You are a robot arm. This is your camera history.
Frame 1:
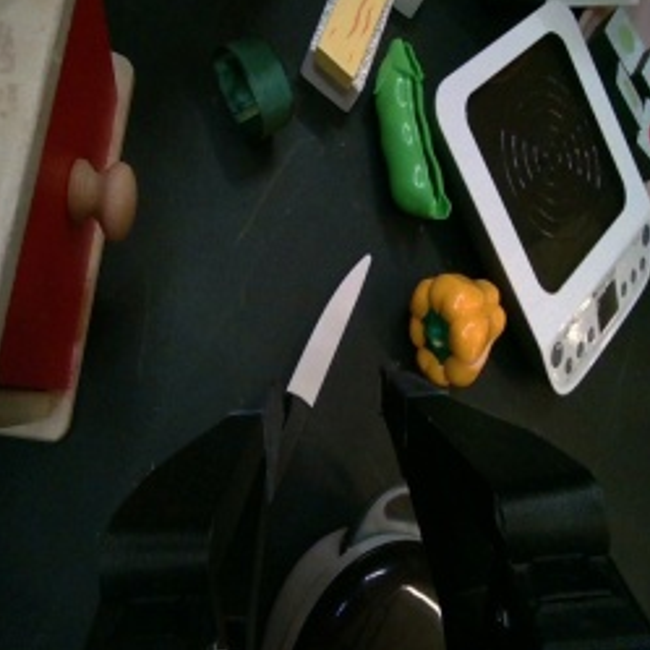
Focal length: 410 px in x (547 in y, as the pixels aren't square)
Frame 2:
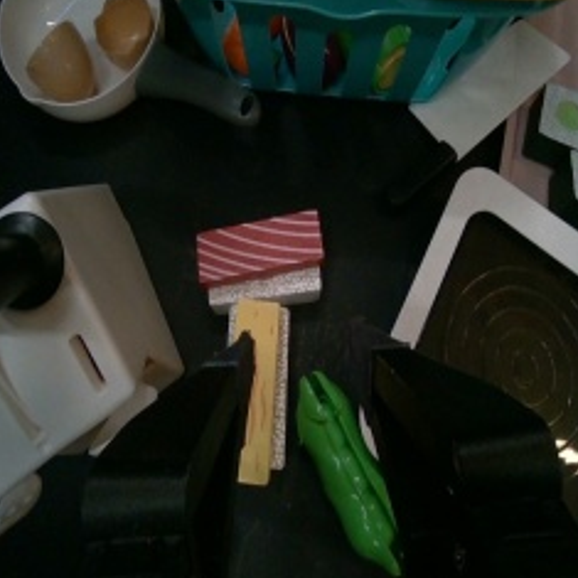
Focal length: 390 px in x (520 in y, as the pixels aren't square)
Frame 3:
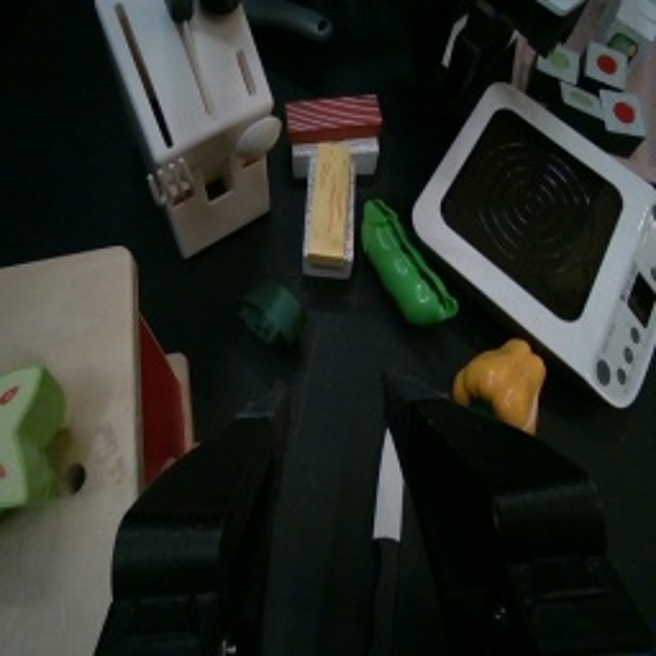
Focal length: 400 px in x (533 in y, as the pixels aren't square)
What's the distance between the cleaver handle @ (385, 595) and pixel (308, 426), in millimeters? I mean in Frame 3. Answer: 91 mm
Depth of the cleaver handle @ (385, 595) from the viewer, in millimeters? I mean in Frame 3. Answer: 238 mm
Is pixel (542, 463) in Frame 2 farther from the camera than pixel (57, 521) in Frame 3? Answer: no
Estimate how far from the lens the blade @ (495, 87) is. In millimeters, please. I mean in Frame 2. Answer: 286 mm
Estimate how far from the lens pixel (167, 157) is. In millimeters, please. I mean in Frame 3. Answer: 207 mm
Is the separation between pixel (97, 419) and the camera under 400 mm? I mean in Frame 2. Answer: yes
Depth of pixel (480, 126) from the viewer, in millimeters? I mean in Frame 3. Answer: 327 mm
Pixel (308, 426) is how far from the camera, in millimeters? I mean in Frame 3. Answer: 273 mm
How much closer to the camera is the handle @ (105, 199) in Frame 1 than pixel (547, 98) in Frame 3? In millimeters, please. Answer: 223 mm
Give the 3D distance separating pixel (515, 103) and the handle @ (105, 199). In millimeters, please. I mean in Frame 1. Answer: 259 mm
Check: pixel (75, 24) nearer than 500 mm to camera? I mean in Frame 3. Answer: yes
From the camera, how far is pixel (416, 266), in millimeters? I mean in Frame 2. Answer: 263 mm
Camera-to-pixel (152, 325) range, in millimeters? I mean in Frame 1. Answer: 215 mm
